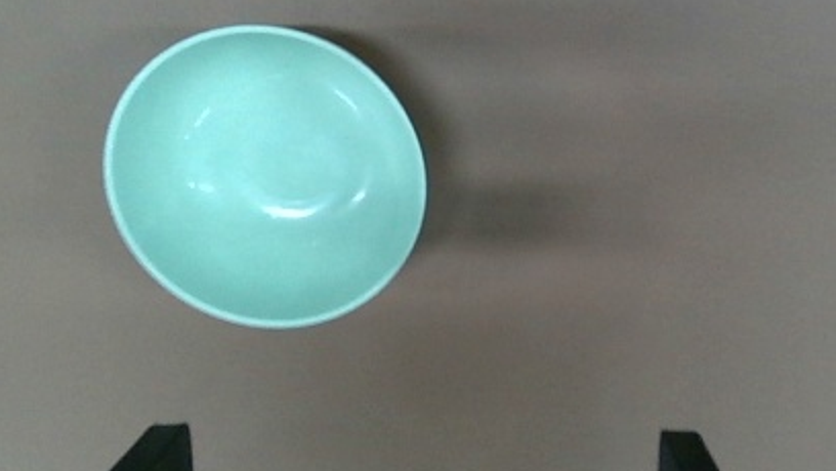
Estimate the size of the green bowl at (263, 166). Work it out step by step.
Physical span: about 13.8 cm
Edge pixels: (105, 177), (425, 177)
Span in pixels = 425 - 105 = 320 px
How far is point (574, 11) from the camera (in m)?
0.362
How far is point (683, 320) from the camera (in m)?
0.412
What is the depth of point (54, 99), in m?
0.378
